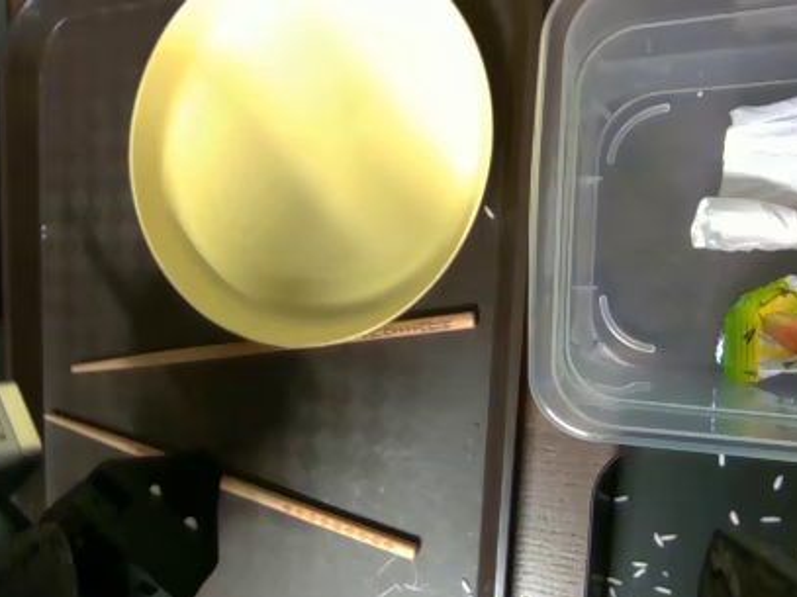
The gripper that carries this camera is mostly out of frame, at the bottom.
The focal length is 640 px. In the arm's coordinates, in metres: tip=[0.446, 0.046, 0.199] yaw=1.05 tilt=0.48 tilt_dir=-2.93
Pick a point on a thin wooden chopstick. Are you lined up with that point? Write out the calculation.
Thin wooden chopstick: pixel (234, 486)
Where the gripper would land: (529, 394)
Gap right in the picture ≈ -0.156 m
Gap up in the picture ≈ -0.058 m
Picture right, in the arm's axes = (cos(yaw), sin(yaw)) = (cos(1.05), sin(1.05)) = (0.498, 0.867)
Picture up, in the arm's axes = (-sin(yaw), cos(yaw)) = (-0.867, 0.498)
Move = gap right × picture right + gap up × picture up = -0.156 × (0.498, 0.867) + (-0.058) × (-0.867, 0.498) = (-0.027, -0.164) m
New position = tip + move = (0.446, 0.046) + (-0.027, -0.164) = (0.419, -0.118) m
Length of the move = √((-0.027)² + (-0.164)²) = 0.166 m
Lined up (within 0.02 m)? 0.166 ≥ 0.02, so no
